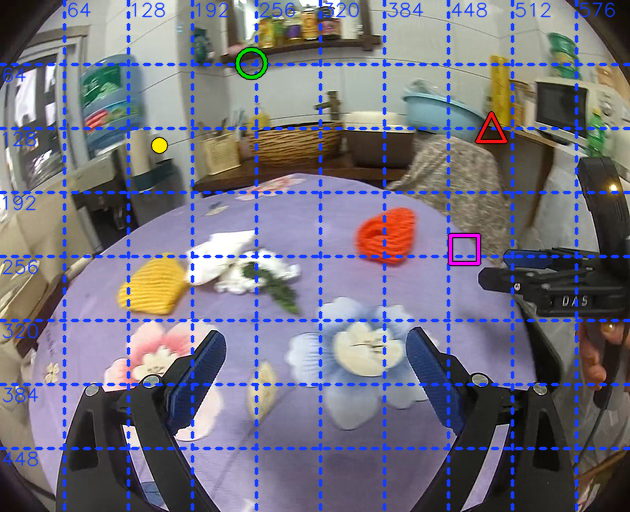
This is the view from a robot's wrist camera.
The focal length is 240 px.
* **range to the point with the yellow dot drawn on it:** 77 centimeters
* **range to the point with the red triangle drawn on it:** 77 centimeters
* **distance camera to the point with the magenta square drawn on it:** 31 centimeters
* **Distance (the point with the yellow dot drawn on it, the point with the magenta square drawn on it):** 110 centimeters
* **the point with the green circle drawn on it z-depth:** 86 centimeters
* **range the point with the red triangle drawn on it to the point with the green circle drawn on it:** 119 centimeters
